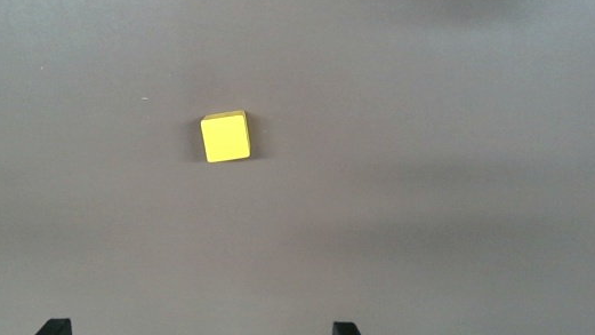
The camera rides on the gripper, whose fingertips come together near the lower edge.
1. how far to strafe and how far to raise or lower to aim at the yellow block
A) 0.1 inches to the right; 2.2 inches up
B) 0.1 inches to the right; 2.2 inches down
A)
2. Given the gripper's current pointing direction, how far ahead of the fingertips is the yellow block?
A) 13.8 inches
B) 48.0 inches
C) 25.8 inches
A)
